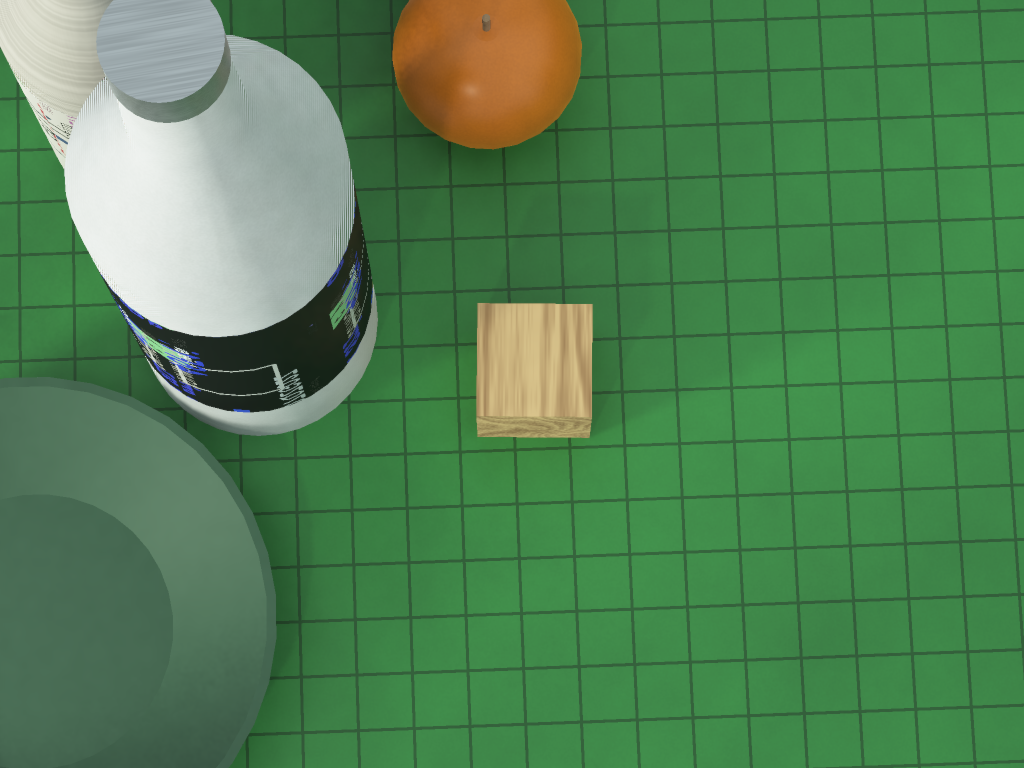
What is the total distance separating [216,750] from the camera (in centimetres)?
101.2

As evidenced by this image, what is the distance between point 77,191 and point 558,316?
20.5 centimetres

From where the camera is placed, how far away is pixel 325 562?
104.5 cm

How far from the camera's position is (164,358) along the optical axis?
96.3 cm

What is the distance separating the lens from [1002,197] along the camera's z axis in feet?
3.503

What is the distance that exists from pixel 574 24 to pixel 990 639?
235 mm

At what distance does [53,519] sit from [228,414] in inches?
2.78

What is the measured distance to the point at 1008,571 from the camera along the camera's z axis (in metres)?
1.044

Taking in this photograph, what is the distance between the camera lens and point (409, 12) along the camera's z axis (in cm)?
103.6

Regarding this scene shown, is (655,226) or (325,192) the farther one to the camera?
(655,226)

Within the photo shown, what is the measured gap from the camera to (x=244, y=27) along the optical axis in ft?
3.542

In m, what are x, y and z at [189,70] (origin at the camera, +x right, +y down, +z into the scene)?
(-0.075, -0.073, 0.764)

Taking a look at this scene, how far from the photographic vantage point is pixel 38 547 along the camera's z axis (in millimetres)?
1042

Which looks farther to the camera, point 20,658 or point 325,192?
point 20,658

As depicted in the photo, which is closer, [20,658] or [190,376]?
[190,376]

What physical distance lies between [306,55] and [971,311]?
23.2 centimetres

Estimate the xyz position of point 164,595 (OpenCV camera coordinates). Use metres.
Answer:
(-0.110, 0.067, 1.039)
